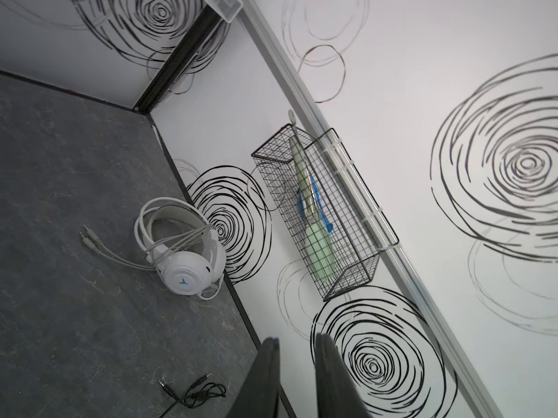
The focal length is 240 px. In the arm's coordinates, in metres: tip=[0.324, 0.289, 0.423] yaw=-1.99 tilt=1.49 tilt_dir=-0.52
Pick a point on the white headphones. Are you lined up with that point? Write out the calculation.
White headphones: at (187, 270)
Going straight down, the gripper lands: below the picture
Gap right in the picture ≈ 0.065 m
Gap up in the picture ≈ 0.276 m
Picture right, in the arm's axes = (cos(yaw), sin(yaw)) = (cos(-1.99), sin(-1.99)) = (-0.407, -0.913)
Picture up, in the arm's axes = (-sin(yaw), cos(yaw)) = (0.913, -0.407)
Move = gap right · picture right + gap up · picture up = 0.065 · (-0.407, -0.913) + 0.276 · (0.913, -0.407) = (0.226, -0.172) m
Target = tip + move = (0.324, 0.289) + (0.226, -0.172) = (0.550, 0.117) m
Length of the move = √(0.226² + (-0.172)²) = 0.284 m
Lined up (within 0.02 m)? 0.284 ≥ 0.02, so no
